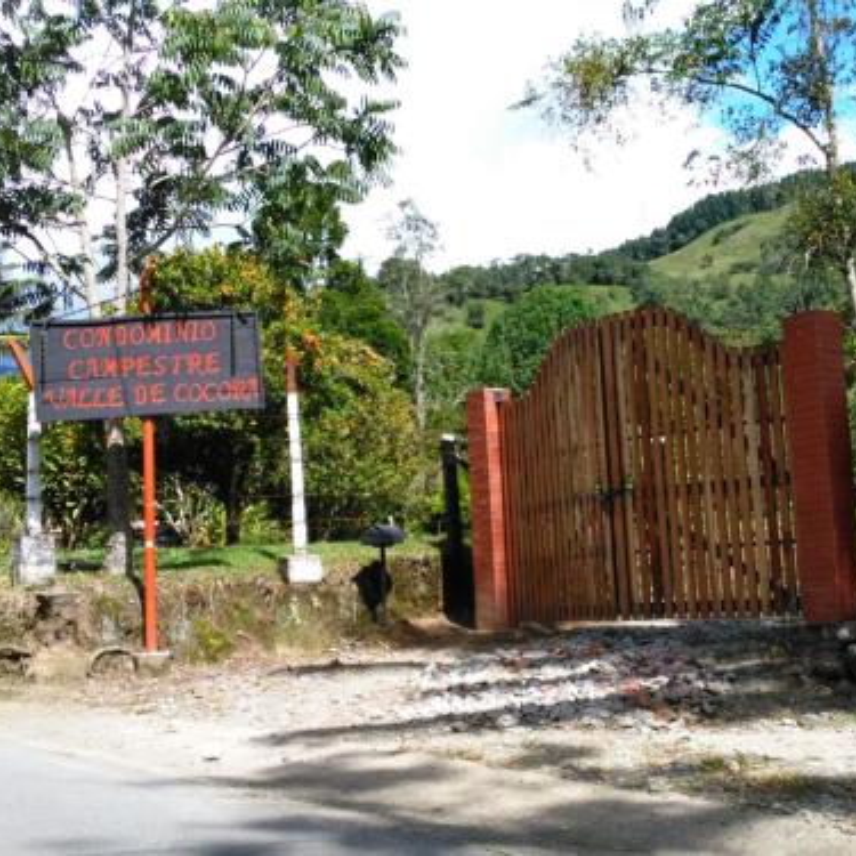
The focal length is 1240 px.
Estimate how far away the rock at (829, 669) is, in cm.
862.5
